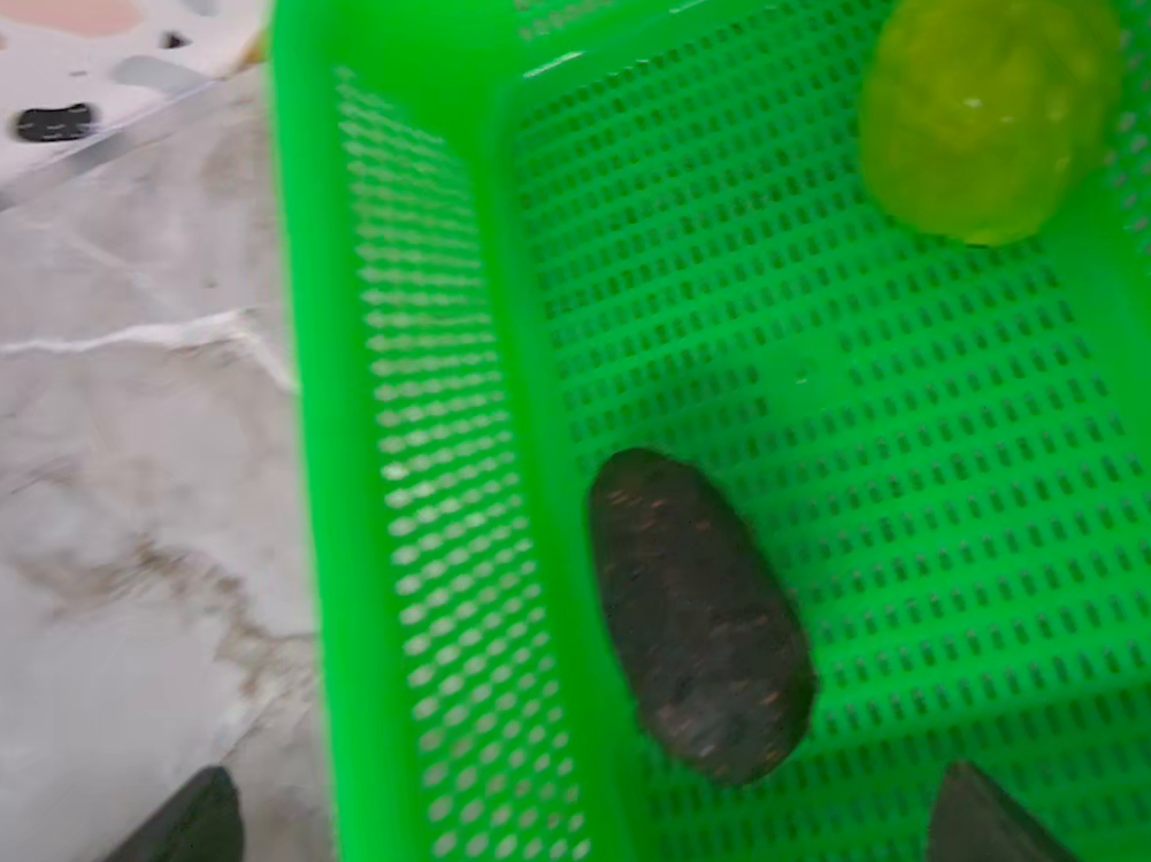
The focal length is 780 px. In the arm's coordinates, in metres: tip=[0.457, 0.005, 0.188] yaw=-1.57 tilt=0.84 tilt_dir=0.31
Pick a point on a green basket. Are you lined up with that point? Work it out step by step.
Green basket: pixel (339, 158)
Spot straight below the gripper: (719, 715)
Offset right in the picture ≈ -0.104 m
Offset up in the picture ≈ 0.150 m
Picture right, in the arm's axes = (cos(yaw), sin(yaw)) = (cos(-1.57), sin(-1.57)) = (0.001, -1.000)
Picture up, in the arm's axes = (-sin(yaw), cos(yaw)) = (1.000, 0.001)
Move = offset right · picture right + offset up · picture up = -0.104 · (0.001, -1.000) + 0.150 · (1.000, 0.001) = (0.150, 0.104) m
Goal = tip + move = (0.457, 0.005) + (0.150, 0.104) = (0.607, 0.109) m
Length of the move = √(0.150² + 0.104²) = 0.183 m
Lined up (within 0.02 m)? 0.183 ≥ 0.02, so no
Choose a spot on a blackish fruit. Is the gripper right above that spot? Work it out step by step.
Blackish fruit: pixel (704, 614)
Spot straight below the gripper: (719, 715)
Offset right in the picture ≈ -0.003 m
Offset up in the picture ≈ 0.023 m
Picture right, in the arm's axes = (cos(yaw), sin(yaw)) = (cos(-1.57), sin(-1.57)) = (0.001, -1.000)
Picture up, in the arm's axes = (-sin(yaw), cos(yaw)) = (1.000, 0.001)
Move = offset right · picture right + offset up · picture up = -0.003 · (0.001, -1.000) + 0.023 · (1.000, 0.001) = (0.023, 0.003) m
Goal = tip + move = (0.457, 0.005) + (0.023, 0.003) = (0.480, 0.008) m
Length of the move = √(0.023² + 0.003²) = 0.023 m
Lined up (within 0.02 m)? 0.023 ≥ 0.02, so no
